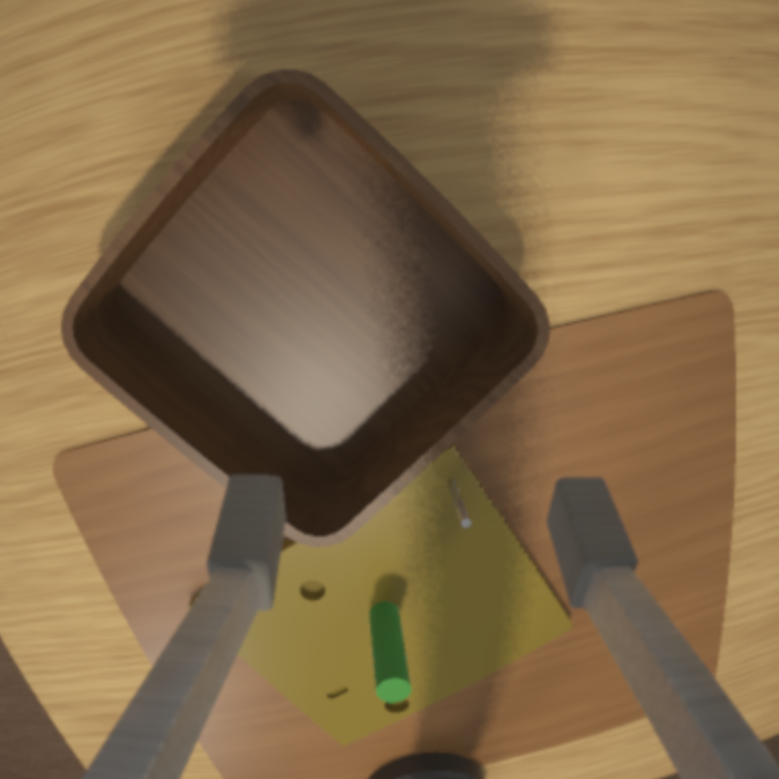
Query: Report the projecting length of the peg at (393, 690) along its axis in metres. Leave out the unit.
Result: 0.059
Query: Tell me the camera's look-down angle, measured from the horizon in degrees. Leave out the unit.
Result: 70
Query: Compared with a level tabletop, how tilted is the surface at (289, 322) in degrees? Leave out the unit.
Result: 0
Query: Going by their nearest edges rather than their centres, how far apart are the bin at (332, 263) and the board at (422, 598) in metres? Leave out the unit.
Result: 0.011
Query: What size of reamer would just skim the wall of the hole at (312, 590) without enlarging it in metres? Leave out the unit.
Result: 0.014
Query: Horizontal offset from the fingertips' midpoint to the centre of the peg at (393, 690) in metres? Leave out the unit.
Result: 0.167
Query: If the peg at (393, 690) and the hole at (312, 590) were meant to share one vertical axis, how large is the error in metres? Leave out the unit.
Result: 0.042
